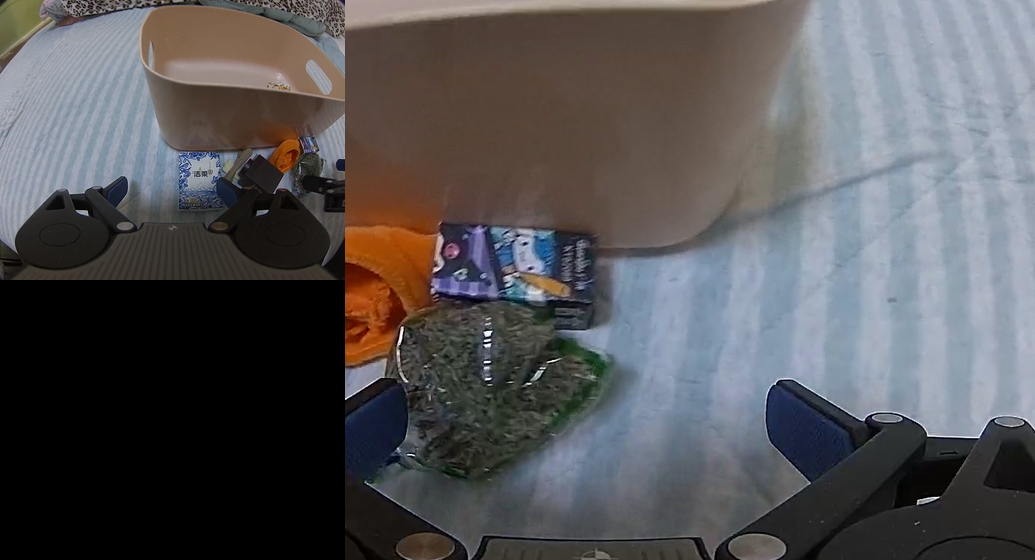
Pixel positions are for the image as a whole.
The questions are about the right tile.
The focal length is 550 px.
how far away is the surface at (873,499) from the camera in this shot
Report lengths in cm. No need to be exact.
The surface at (873,499) sits about 7 cm away.
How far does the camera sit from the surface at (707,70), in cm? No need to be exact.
I'd estimate 11 cm.
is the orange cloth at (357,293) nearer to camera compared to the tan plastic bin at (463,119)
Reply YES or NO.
NO
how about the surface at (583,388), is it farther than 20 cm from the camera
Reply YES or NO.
NO
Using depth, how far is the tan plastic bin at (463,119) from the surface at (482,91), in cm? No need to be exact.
approx 1 cm
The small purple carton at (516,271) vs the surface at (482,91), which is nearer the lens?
Closer: the surface at (482,91)
